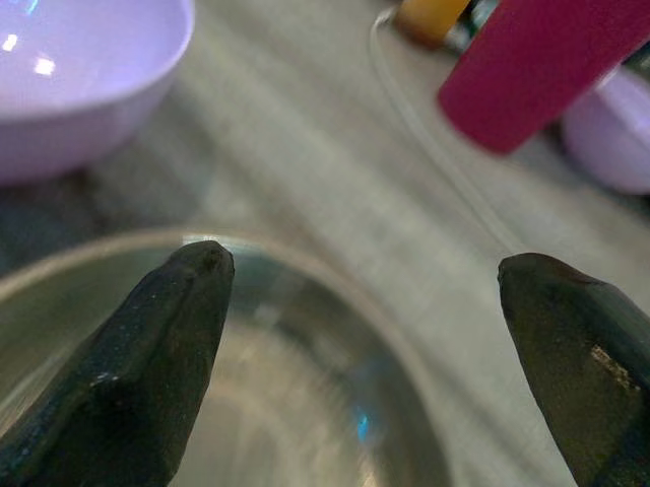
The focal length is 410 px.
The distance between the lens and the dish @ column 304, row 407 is 14.3 centimeters.
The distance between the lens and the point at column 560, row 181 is 35.3 centimeters.
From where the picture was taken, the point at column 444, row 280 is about 22.2 centimeters away.
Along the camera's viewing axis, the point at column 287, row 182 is 21.2 centimeters out.
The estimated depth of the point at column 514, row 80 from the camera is 28.4 centimeters.
